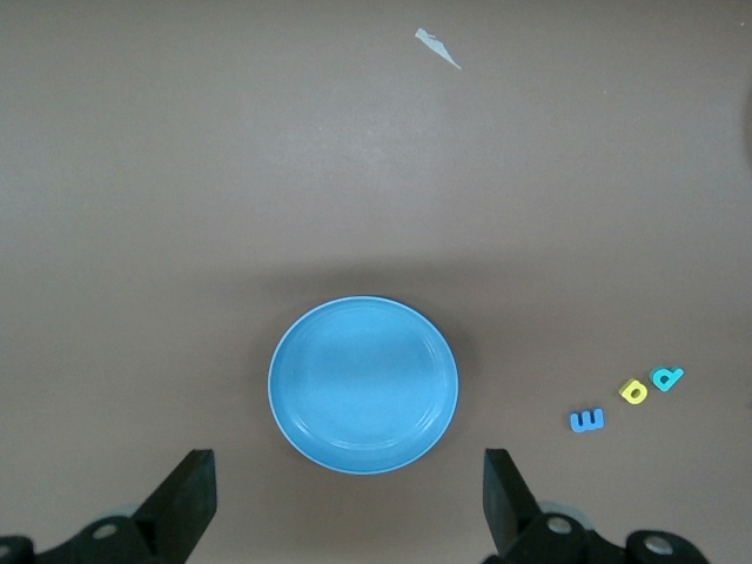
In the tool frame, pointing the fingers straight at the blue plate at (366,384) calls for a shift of 0.5cm to the left and 7.1cm down.
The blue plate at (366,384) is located 33.0cm from the end effector's fingertips.
